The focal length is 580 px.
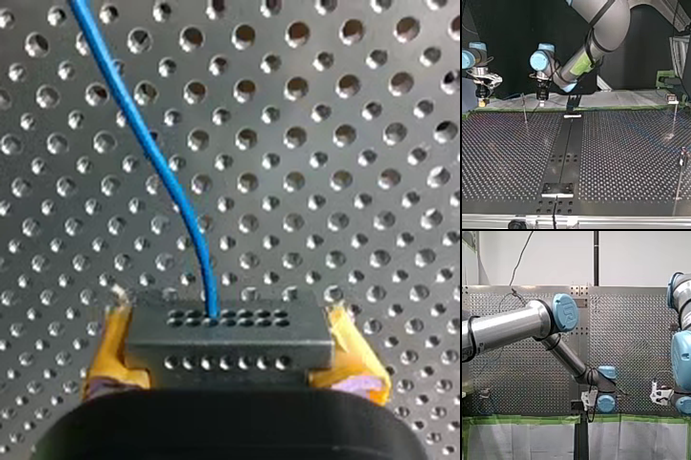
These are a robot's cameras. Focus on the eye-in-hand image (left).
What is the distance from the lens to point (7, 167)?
0.252 metres

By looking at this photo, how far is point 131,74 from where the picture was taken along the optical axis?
23.0 cm

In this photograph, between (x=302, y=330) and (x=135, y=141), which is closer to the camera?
(x=302, y=330)

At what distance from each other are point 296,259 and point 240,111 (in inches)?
3.04

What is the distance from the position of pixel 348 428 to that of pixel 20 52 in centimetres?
20.3

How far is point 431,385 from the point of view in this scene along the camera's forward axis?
1.008ft

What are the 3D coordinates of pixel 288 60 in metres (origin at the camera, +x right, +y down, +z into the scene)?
(0.023, -0.065, 0.226)

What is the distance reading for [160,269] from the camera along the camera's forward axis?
0.276 meters

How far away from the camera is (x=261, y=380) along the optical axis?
0.375ft

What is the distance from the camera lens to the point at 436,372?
0.993 feet

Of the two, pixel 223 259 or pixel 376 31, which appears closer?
pixel 376 31

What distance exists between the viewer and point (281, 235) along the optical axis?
0.264m

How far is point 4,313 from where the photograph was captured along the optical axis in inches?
11.54

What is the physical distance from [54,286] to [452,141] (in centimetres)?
19.4

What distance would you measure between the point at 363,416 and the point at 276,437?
13 millimetres

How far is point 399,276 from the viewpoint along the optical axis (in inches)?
10.90

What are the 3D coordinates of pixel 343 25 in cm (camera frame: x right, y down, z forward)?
(4.3, -7.7, 22.2)

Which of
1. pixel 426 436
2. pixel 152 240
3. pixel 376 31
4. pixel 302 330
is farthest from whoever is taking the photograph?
pixel 426 436

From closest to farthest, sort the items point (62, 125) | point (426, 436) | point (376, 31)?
point (376, 31) → point (62, 125) → point (426, 436)

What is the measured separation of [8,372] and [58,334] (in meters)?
0.042

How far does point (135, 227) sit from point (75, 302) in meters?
0.055

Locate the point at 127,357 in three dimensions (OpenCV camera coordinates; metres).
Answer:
(-0.020, 0.025, 0.114)

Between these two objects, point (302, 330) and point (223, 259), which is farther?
point (223, 259)
